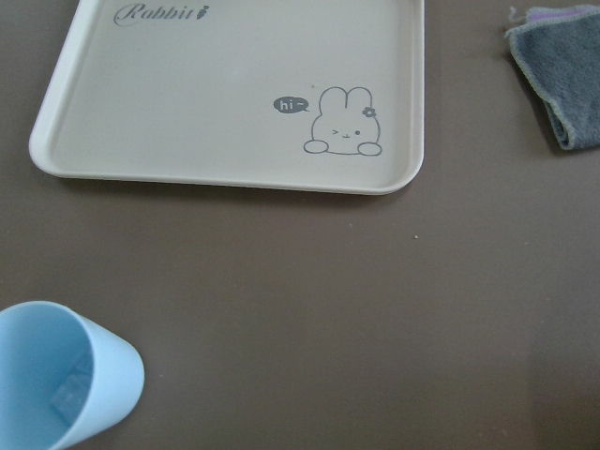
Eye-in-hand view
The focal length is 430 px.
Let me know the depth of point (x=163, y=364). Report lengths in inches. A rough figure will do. ~11in
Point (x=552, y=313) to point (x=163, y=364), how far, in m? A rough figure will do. ~0.26m
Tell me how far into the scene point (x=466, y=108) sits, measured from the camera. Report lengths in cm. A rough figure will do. ~34cm
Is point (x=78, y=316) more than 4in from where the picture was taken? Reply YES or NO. YES
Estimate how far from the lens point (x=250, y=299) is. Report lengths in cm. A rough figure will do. ~30cm
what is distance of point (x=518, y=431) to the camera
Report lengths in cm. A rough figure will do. ~26cm
